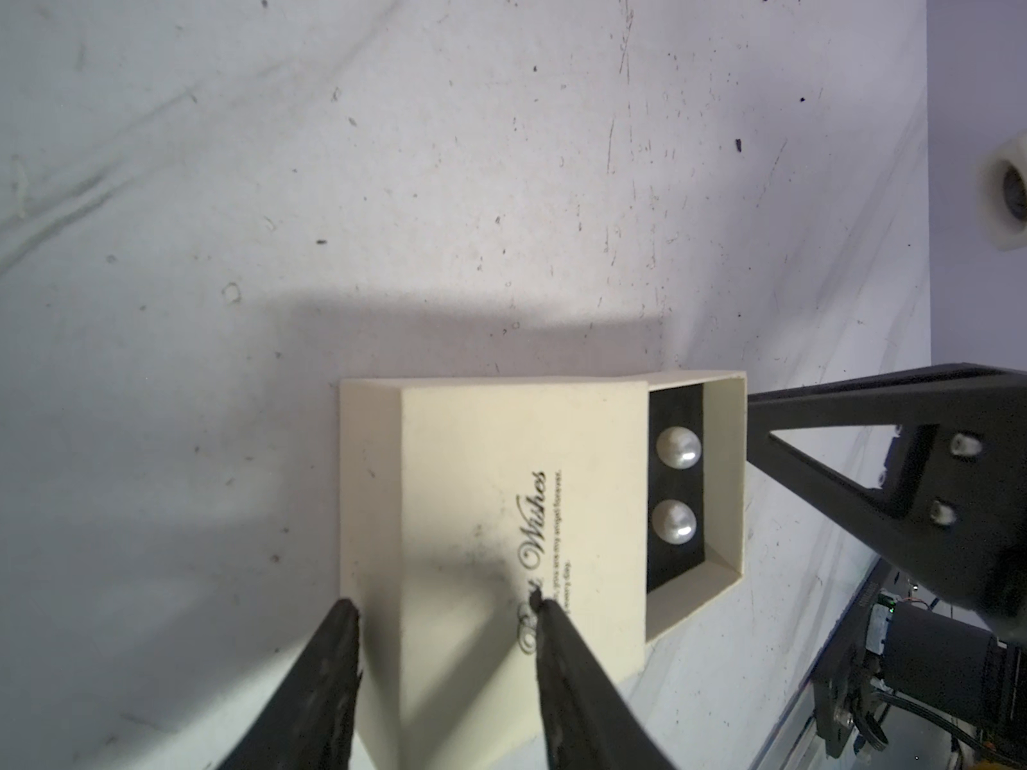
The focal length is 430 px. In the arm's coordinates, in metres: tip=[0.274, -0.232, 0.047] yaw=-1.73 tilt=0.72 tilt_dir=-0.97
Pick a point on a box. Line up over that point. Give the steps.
Box: at (493, 477)
Going straight down, the gripper lands at: (454, 624)
Gap right in the image: about 0.007 m
Gap up in the image: about 0.031 m
Image right, in the arm's axes = (cos(yaw), sin(yaw)) = (cos(-1.73), sin(-1.73)) = (-0.159, -0.987)
Image up, in the arm's axes = (-sin(yaw), cos(yaw)) = (0.987, -0.159)
Move = gap right * image right + gap up * image up = 0.007 * (-0.159, -0.987) + 0.031 * (0.987, -0.159) = (0.029, -0.012) m
New position = tip + move = (0.274, -0.232) + (0.029, -0.012) = (0.303, -0.244) m
Distance to move = sqrt(0.029^2 + (-0.012)^2) = 0.031 m
Already lined up (within 0.02 m)? 0.031 >= 0.02, so no
